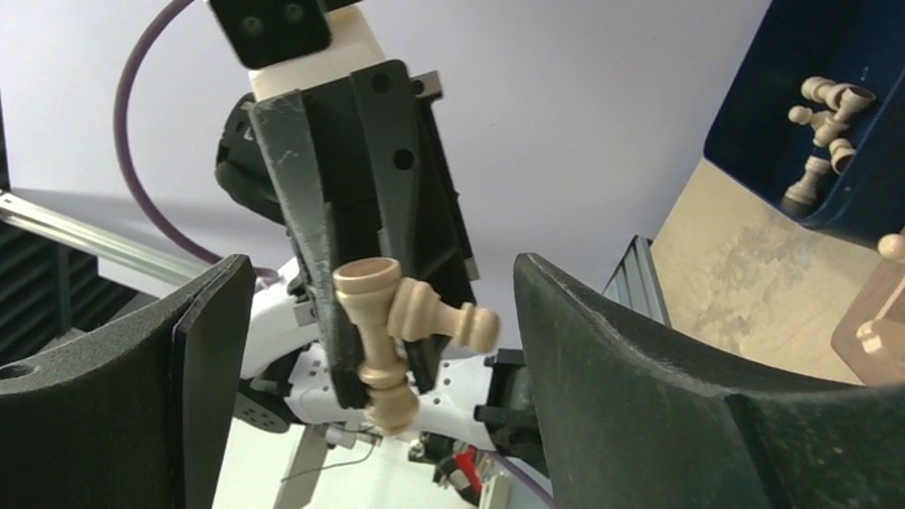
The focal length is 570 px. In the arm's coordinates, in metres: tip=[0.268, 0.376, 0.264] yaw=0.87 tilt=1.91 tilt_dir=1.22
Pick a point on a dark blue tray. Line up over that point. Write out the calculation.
Dark blue tray: at (843, 33)
Going straight down, the gripper lands at: (382, 263)
Offset right in the picture ≈ 0.324 m
Offset up in the picture ≈ 0.195 m
Picture right, in the arm's axes = (cos(yaw), sin(yaw)) = (cos(0.87), sin(0.87)) = (0.645, 0.764)
Picture up, in the arm's axes = (-sin(yaw), cos(yaw)) = (-0.764, 0.645)
Move = offset right × picture right + offset up × picture up = 0.324 × (0.645, 0.764) + 0.195 × (-0.764, 0.645) = (0.060, 0.373) m
Goal = tip + move = (0.268, 0.376) + (0.060, 0.373) = (0.328, 0.749) m
Distance to move = √(0.060² + 0.373²) = 0.378 m
Already lined up (within 0.02 m)? 0.378 ≥ 0.02, so no
